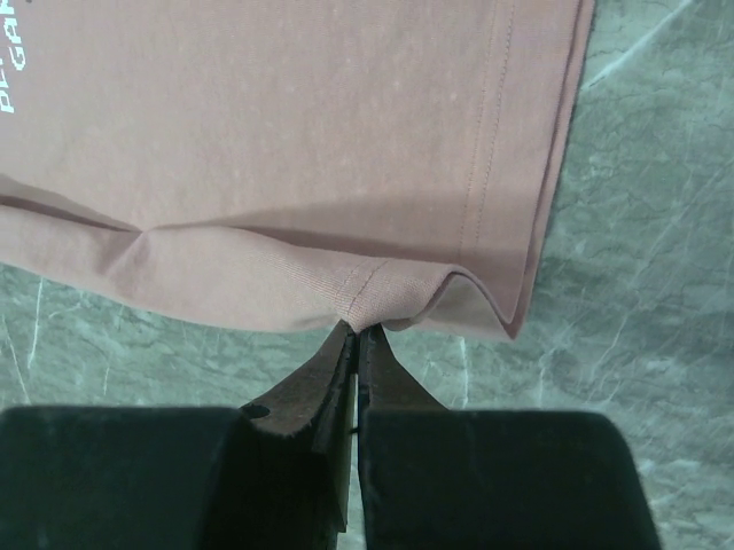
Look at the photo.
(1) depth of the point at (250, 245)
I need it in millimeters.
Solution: 198 millimeters.
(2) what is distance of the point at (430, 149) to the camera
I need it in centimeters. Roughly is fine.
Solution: 17 centimeters.
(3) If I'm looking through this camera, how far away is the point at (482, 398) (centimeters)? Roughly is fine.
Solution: 20 centimeters.
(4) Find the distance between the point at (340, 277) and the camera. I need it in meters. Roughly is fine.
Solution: 0.16 meters.
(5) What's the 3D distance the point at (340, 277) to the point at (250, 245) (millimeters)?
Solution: 61 millimeters.
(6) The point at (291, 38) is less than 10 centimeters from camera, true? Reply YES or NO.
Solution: NO.
